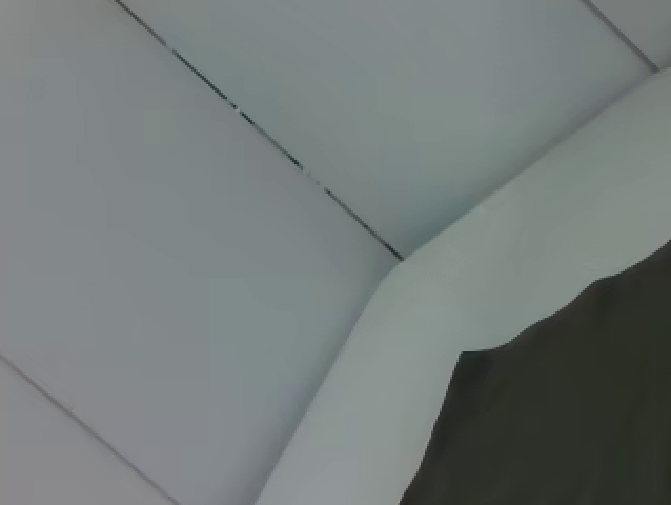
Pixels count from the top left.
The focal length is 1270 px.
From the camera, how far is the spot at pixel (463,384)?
It's 0.877 m away.
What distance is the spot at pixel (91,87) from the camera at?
Its depth is about 1.227 m.
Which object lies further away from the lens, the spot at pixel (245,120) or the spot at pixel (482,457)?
The spot at pixel (245,120), I'd say.
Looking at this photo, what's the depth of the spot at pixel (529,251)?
Close to 1.007 m.
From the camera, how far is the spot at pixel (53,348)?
Somewhere near 1.104 m.
